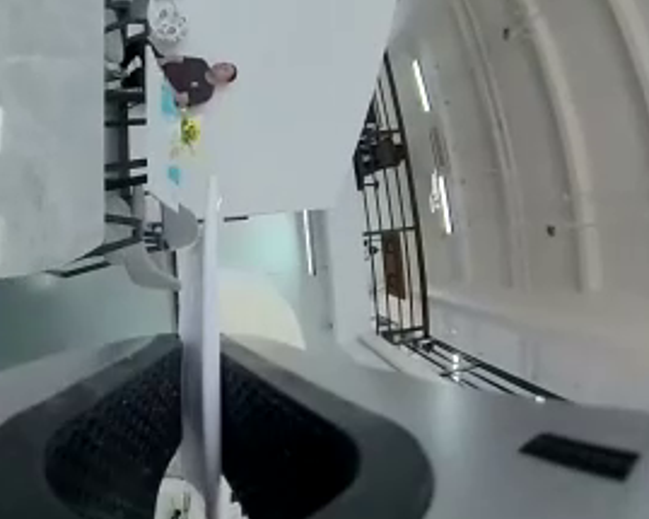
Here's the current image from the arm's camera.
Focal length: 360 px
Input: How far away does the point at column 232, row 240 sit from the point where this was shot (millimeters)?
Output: 5057 millimeters
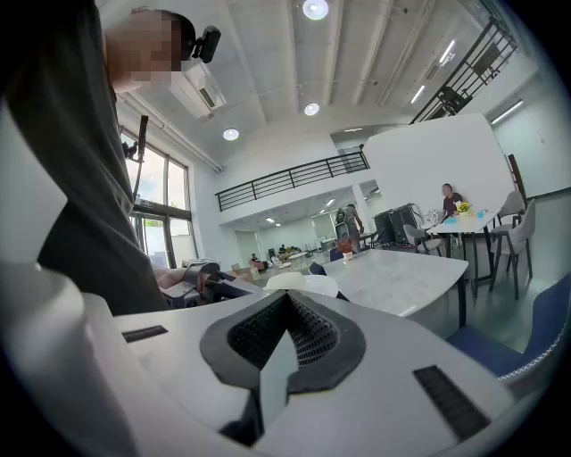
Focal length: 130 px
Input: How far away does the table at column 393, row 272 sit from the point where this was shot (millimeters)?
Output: 680 millimeters
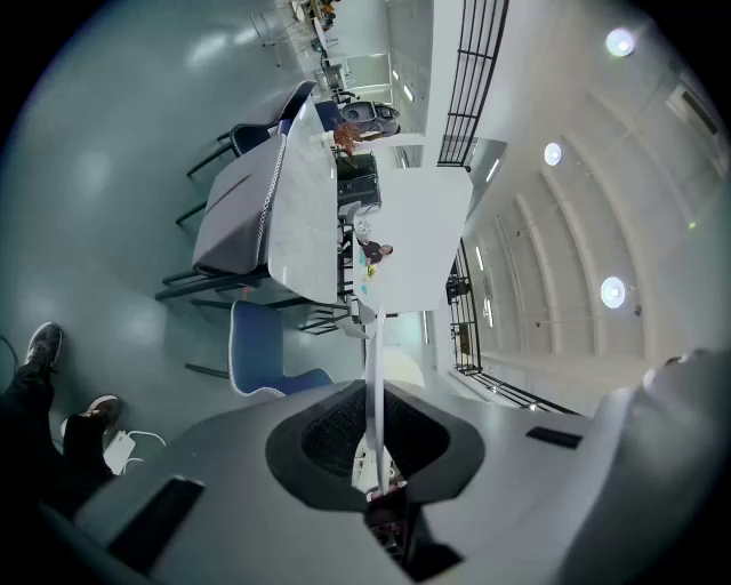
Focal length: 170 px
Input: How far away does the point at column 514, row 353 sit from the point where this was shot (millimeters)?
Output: 4697 millimeters
